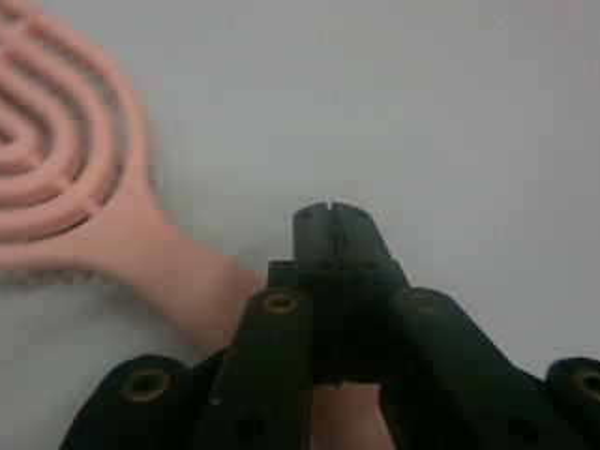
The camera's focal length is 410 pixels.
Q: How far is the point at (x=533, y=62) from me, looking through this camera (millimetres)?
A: 213 mm.
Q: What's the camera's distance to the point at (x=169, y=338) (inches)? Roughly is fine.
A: 5 in.
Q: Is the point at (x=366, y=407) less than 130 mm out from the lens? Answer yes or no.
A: Yes.
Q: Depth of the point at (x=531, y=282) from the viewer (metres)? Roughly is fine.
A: 0.15 m.
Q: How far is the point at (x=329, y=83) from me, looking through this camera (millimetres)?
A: 182 mm.
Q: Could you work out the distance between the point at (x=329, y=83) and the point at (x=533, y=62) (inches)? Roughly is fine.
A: 5 in.
